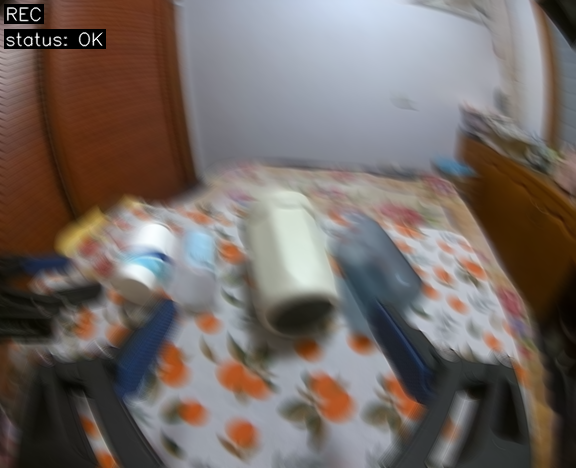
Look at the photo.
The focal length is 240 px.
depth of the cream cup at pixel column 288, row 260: 0.19 metres.
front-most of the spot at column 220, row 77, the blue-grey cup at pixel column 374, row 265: The blue-grey cup at pixel column 374, row 265.
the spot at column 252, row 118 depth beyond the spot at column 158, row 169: 0.92 metres.
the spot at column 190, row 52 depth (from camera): 1.65 metres.
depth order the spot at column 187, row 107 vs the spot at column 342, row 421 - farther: The spot at column 187, row 107.
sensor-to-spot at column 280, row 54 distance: 1.60 metres.
